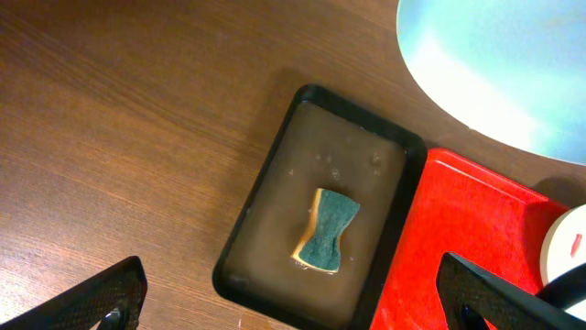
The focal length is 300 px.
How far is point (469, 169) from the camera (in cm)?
42.7
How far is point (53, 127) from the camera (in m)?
0.346
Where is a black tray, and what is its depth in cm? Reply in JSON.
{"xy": [314, 94], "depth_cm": 39.5}
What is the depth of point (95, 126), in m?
0.355
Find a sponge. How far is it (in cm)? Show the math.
Position in the image: (334, 209)
Endpoints: (313, 267), (337, 194)
Size in the image = √((337 − 313)² + (267 − 194)²) = 77 px
Actual size ≈ 9.4 cm
Distance from the camera = focal length × actual size / size in the image = 300 × 9.4 / 77 = 36.6 cm
